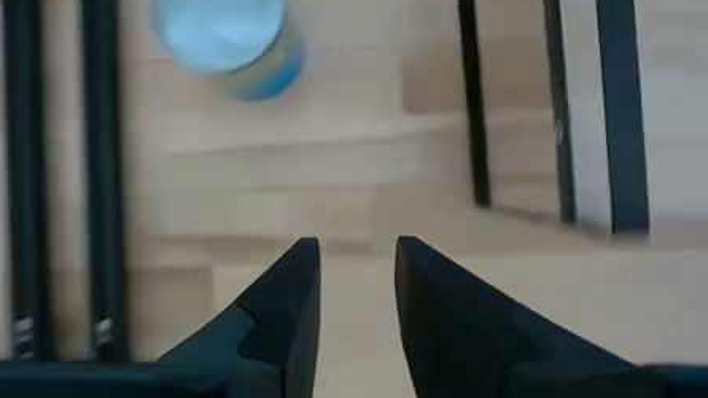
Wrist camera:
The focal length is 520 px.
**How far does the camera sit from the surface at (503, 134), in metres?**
0.342m

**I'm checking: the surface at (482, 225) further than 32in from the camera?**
nope

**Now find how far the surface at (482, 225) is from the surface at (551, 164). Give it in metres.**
0.058m

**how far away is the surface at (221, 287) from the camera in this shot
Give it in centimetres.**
34.3cm

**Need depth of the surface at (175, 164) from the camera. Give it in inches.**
13.3in

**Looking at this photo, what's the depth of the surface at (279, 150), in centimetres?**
33.9cm

